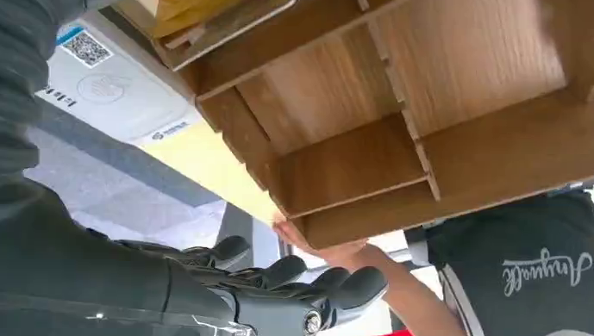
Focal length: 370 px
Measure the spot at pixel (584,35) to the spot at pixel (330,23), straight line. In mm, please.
138 millimetres.
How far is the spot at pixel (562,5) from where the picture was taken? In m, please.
0.207 metres.
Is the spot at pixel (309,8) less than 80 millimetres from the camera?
Nope.
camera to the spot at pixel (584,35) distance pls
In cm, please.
20.2 centimetres.
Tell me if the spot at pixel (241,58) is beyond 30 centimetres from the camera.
Nope.
